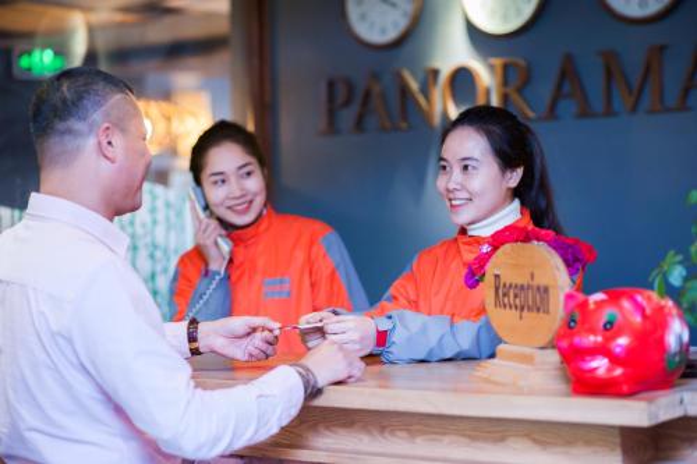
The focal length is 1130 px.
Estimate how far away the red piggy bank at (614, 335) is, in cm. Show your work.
Opposite edges: (554, 341), (689, 341)
Actual size ≈ 24.6 cm
Size in pixels = 689 - 554 = 135 px
Distance from the camera = focal length × actual size / size in pixels = 1130 × 24.6 / 135 = 205.9 cm
